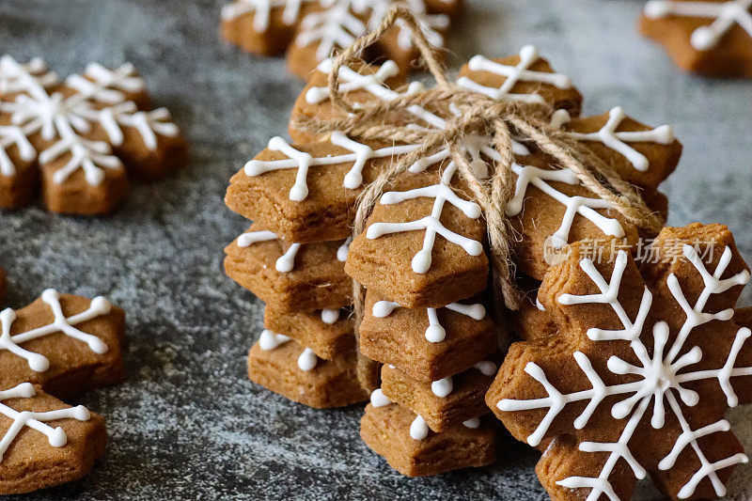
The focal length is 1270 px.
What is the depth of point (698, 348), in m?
0.24
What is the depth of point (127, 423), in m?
0.27
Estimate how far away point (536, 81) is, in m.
0.27
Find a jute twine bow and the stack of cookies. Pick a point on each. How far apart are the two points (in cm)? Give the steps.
Jute twine bow: at (453, 138), depth ~ 24.9 cm
Stack of cookies: at (417, 253), depth ~ 22.9 cm
Gap across the image ~ 2.4 cm
Depth gap = 24.9 - 22.9 = 2.0 cm
Total distance = sqrt(gap across the image**2 + depth gap**2) = sqrt(2.4**2 + 2.0**2) = 3.1 cm
